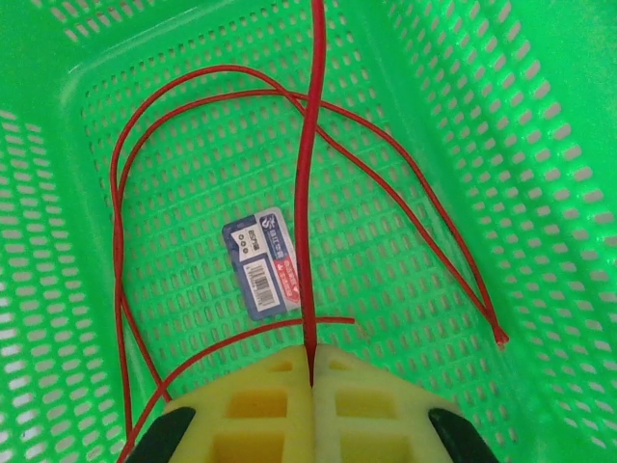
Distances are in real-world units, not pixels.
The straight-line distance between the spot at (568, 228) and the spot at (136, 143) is 212 mm.
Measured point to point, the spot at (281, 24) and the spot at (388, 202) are 118 mm apart.
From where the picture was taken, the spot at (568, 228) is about 127 mm away.
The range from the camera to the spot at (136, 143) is 216 mm.
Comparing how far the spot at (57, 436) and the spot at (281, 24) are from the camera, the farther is the spot at (281, 24).
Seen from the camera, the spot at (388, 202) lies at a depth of 197 mm.
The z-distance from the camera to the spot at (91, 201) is 219 mm.
